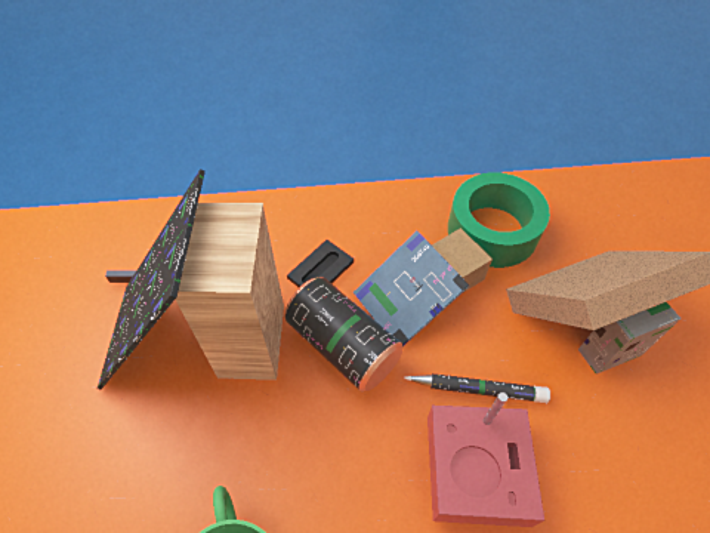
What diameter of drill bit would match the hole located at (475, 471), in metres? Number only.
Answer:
0.05
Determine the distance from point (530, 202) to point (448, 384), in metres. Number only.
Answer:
0.25
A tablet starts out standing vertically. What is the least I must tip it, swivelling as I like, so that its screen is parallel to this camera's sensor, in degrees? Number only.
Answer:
56
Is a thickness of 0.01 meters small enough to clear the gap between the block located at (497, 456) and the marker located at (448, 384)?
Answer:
Yep
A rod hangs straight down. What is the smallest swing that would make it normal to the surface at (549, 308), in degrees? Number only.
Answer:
90
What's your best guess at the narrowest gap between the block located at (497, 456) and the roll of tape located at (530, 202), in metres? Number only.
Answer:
0.19
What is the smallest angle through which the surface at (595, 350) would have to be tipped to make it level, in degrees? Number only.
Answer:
90
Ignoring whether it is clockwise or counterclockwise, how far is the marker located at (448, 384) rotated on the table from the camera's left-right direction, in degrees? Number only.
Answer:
6
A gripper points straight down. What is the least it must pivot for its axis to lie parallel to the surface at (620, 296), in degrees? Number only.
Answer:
54
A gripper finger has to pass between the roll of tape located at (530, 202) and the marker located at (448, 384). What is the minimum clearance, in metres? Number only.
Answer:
0.15
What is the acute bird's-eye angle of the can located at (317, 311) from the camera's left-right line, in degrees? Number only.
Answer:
44
